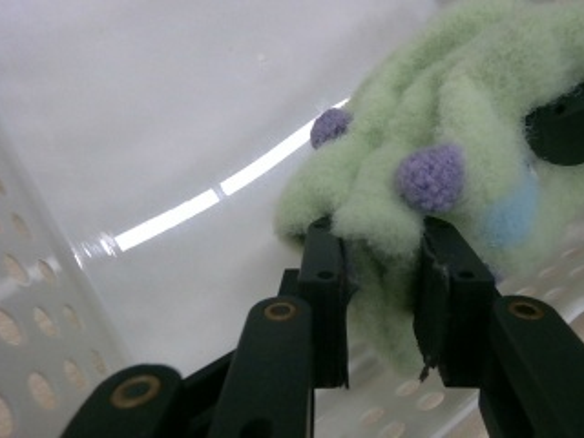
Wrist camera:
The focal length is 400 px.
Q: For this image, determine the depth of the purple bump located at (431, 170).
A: 8.2cm.
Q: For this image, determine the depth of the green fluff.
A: 8.9cm.
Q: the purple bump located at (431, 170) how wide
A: 1.4cm.
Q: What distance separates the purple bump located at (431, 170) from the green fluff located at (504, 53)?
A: 3.4cm.
